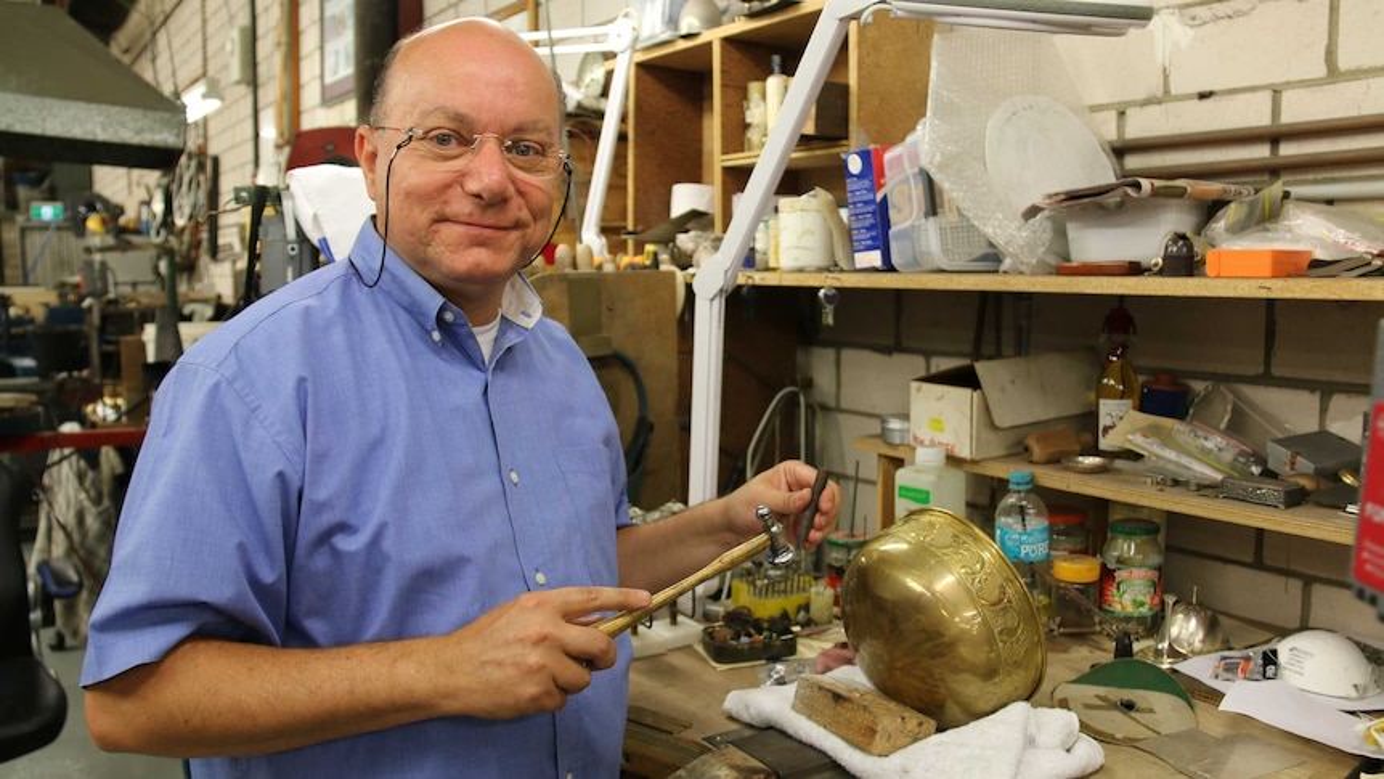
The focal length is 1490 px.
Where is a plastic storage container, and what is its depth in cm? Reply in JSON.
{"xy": [928, 219], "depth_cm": 148.4}
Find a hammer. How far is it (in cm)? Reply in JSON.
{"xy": [710, 570], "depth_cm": 109.0}
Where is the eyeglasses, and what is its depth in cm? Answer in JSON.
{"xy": [471, 145], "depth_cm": 112.2}
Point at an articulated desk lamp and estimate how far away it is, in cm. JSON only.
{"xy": [615, 103], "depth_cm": 193.5}
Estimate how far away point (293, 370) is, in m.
1.060
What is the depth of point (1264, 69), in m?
1.439
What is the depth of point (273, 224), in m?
1.798
